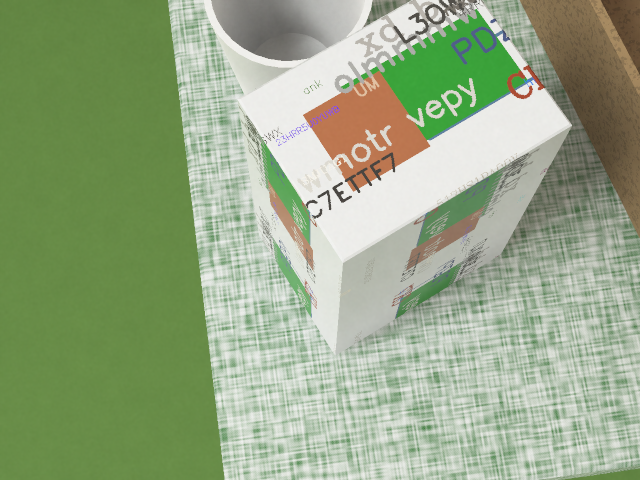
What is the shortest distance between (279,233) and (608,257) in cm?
16.5

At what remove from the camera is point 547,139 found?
40.4 cm

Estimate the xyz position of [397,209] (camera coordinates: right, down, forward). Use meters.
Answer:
(0.025, -0.010, 0.397)

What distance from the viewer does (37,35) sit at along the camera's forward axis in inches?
63.27

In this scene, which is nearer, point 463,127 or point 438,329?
point 463,127

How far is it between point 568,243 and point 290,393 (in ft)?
0.48

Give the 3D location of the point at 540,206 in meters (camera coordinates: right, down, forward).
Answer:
(0.103, -0.016, 0.570)

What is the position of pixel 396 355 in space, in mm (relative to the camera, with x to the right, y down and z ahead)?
(35, 52, 551)

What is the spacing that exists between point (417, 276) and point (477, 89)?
0.347ft

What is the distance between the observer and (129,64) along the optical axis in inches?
62.84

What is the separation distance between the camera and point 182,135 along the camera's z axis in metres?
1.57

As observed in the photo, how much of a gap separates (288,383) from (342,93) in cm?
18.1

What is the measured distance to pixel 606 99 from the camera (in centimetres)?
54.1

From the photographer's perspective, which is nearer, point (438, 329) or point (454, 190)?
point (454, 190)

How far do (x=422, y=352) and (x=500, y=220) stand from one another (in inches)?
3.61

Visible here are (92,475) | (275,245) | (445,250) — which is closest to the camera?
(445,250)

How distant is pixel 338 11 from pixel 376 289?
0.15m

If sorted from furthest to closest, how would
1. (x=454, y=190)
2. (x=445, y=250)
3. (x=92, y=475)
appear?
1. (x=92, y=475)
2. (x=445, y=250)
3. (x=454, y=190)

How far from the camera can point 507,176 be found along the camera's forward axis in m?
0.42

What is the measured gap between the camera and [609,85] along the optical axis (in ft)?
1.74

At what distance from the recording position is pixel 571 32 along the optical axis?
0.55m

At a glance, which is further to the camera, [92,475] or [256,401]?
[92,475]

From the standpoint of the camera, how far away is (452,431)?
542 millimetres
